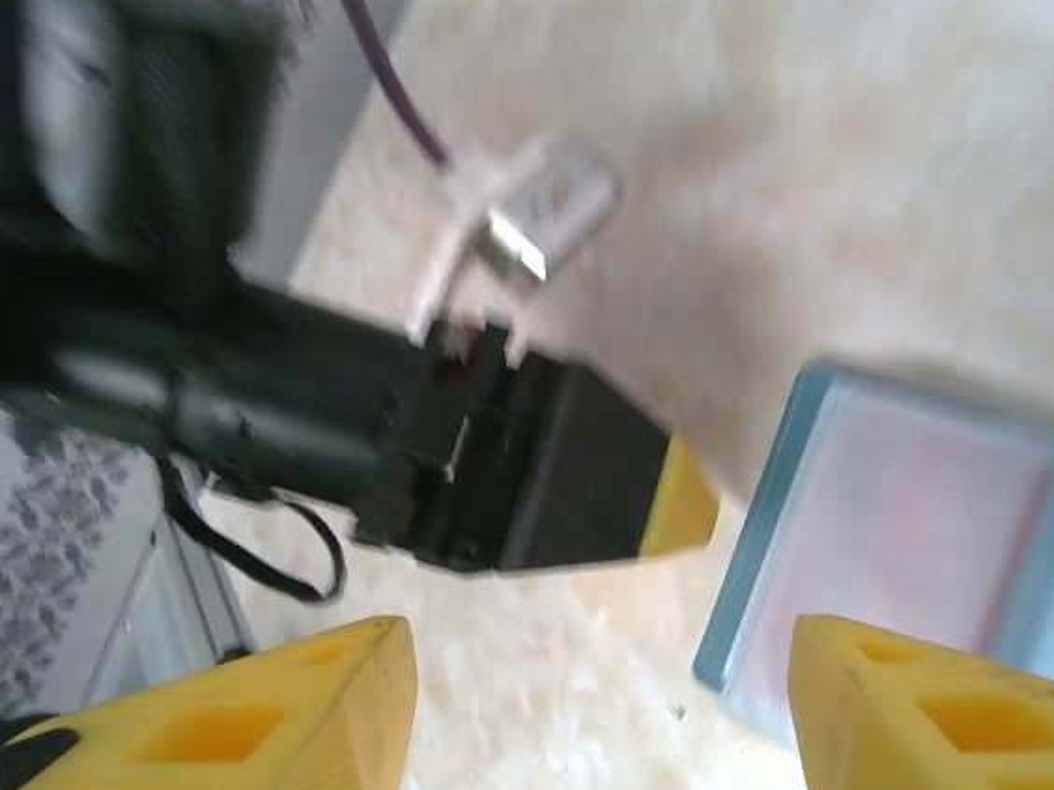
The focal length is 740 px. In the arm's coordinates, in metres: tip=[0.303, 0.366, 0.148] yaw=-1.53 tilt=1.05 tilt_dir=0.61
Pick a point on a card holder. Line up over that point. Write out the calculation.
Card holder: at (933, 553)
Spot straight below the gripper: (965, 653)
Gap right in the image ~ 0.001 m
Gap up in the image ~ 0.024 m
Image right, in the arm's axes = (cos(yaw), sin(yaw)) = (cos(-1.53), sin(-1.53)) = (0.041, -0.999)
Image up, in the arm's axes = (-sin(yaw), cos(yaw)) = (0.999, 0.041)
Move = gap right * image right + gap up * image up = 0.001 * (0.041, -0.999) + 0.024 * (0.999, 0.041) = (0.024, 0.000) m
Goal = tip + move = (0.303, 0.366) + (0.024, 0.000) = (0.327, 0.366) m
Distance to move = sqrt(0.024**2 + 0.000**2) = 0.024 m
Already lined up (within 0.02 m)? 0.024 >= 0.02, so no
